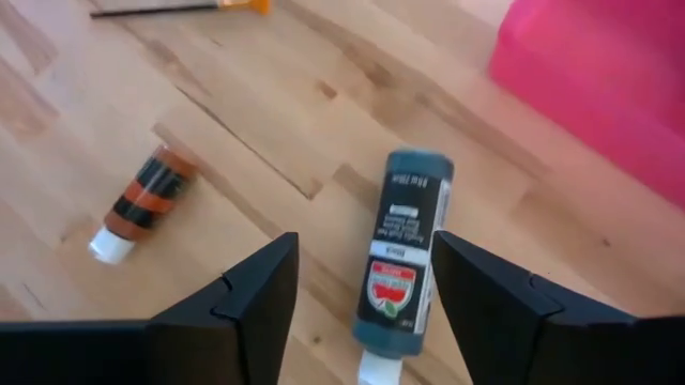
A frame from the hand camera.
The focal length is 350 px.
Relative to the camera, the spot at column 660, row 221 sits at a depth of 26 cm.
Ranking the spot at column 450, row 56 and the spot at column 457, row 251 by depth, the farther comes out as the spot at column 450, row 56.
Relative to the camera, the spot at column 164, row 290 sits at a depth of 28 cm.
The camera depth at the spot at column 679, row 213 is 26 cm.
Seen from the camera, the spot at column 276, row 92 lies at a depth of 31 cm.
Looking through the camera, the spot at column 443, row 348 is about 26 cm away.
